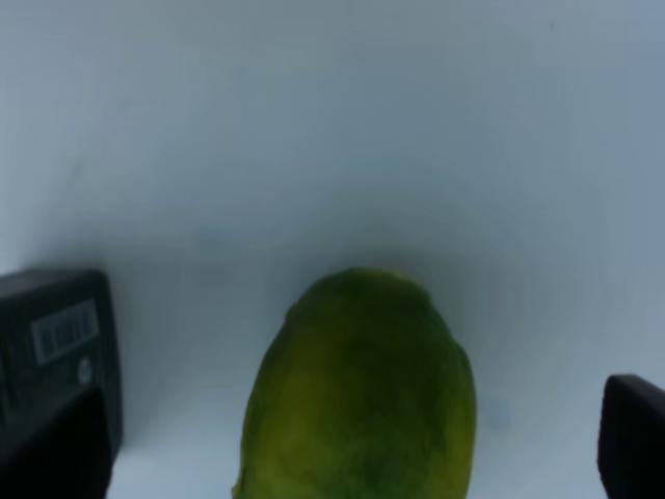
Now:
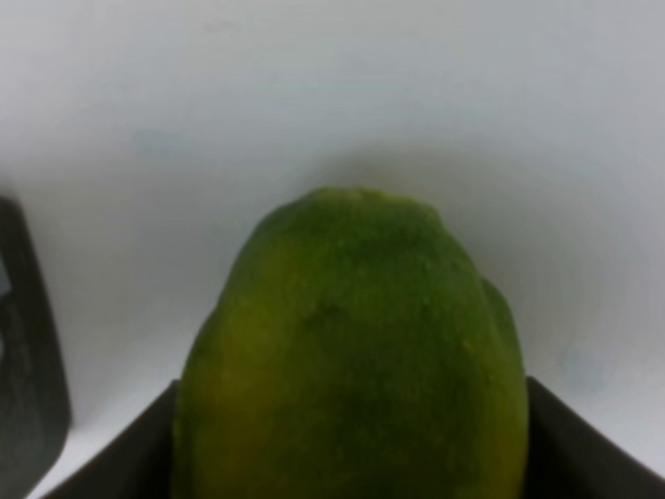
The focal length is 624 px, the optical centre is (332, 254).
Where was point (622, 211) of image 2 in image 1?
[516, 297]
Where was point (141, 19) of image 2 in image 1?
[201, 150]
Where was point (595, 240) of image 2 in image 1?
[498, 316]
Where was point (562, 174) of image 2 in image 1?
[475, 269]
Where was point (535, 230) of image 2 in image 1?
[457, 306]
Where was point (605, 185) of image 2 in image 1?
[503, 278]
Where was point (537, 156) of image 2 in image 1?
[458, 256]
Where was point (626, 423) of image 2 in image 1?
[523, 454]
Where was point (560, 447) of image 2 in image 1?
on the gripper
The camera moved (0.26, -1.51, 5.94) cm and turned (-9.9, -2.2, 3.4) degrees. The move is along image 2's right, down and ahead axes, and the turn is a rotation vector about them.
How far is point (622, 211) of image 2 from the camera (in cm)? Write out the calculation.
In image 1: (516, 297)
Lens distortion: small
With the camera's turn undone = (516, 297) rotated by (9.9, 2.2, -3.4) degrees = (542, 177)
Shift in x = 542 − 622 = -80 px
Pixels from centre = 542 − 332 = 210 px
Depth = (focal length × move right − pixels from centre × move ahead) ÷ shift = (624 × 0.26 − 210 × 5.94) ÷ (-80) = (162.24 − 1247.4) ÷ (-80) = -1085.16 ÷ (-80) = 13.6 cm
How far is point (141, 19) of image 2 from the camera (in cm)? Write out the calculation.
In image 1: (201, 150)
Lens distortion: small
With the camera's turn undone = (201, 150) rotated by (9.9, 2.2, -3.4) degrees = (211, 44)
Shift in x = 211 − 141 = 70 px
Pixels from centre = 211 − 332 = -121 px
Depth = (focal length × move right − pixels from centre × move ahead) ÷ shift = (624 × 0.26 − (-121) × 5.94) ÷ 70 = (162.24 − (-718.74)) ÷ 70 = 880.98 ÷ 70 = 12.6 cm
